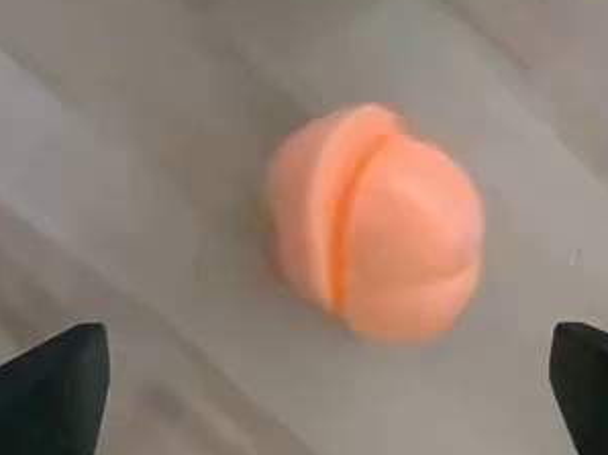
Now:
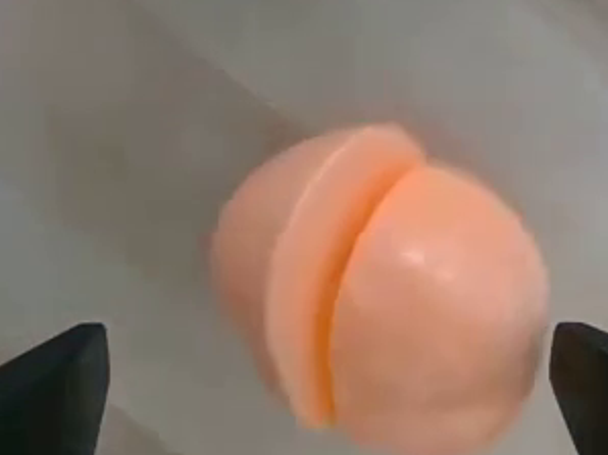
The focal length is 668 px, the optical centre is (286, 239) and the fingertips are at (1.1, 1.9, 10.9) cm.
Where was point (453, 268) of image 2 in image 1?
[423, 194]
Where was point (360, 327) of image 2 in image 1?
[362, 228]
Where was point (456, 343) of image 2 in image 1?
[424, 241]
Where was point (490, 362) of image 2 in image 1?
[446, 258]
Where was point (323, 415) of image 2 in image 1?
[333, 292]
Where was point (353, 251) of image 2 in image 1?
[358, 183]
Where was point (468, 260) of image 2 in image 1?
[432, 190]
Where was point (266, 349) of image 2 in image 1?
[300, 244]
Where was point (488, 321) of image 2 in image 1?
[443, 231]
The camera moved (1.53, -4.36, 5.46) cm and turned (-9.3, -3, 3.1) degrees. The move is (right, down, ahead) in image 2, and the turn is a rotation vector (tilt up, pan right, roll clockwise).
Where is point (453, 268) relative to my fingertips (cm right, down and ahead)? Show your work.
Same point in image 1: (423, 194)
Lens distortion: small
Corrected for the turn = (423, 194) rotated by (9.3, 3, -3.1) degrees = (458, 73)
Parallax in y = 73 - 268 = -195 px
Pixels from centre = 73 - 239 = -166 px
Depth = (focal length * move down - pixels from centre * move ahead) / parallax = (668 * (-4.36) - (-166) * 5.46) / (-195) = (-2912.48 - (-906.36)) / (-195) = -2006.12 / (-195) = 10.3 cm
Right of the camera = (x - centre x) * depth / focal length = (453 - 286) * 10.3 / 668 = 2.6 cm
Down from the camera = (y - centre y) * depth / focal length = (268 - 239) * 10.3 / 668 = 0.4 cm
Offset = (right, down, depth) - fingertips = (2.6, 0.4, 10.3) - (1.1, 1.9, 10.9) = (1.5, -1.5, -0.6) cm
Between the fingers? maybe
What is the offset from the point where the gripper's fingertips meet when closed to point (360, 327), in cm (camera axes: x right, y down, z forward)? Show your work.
Same point in image 1: (362, 228)
Lens distortion: small
Corrected for the turn = (362, 228) rotated by (9.3, 3, -3.1) degrees = (396, 113)
Parallax in y = 113 - 327 = -214 px
Pixels from centre = 113 - 239 = -126 px
Depth = (focal length * move down - pixels from centre * move ahead) / parallax = (668 * (-4.36) - (-126) * 5.46) / (-214) = (-2912.48 - (-687.96)) / (-214) = -2224.52 / (-214) = 10.4 cm
Right of the camera = (x - centre x) * depth / focal length = (360 - 286) * 10.4 / 668 = 1.2 cm
Down from the camera = (y - centre y) * depth / focal length = (327 - 239) * 10.4 / 668 = 1.4 cm
Offset = (right, down, depth) - fingertips = (1.2, 1.4, 10.4) - (1.1, 1.9, 10.9) = (0.1, -0.5, -0.5) cm
Between the fingers? yes
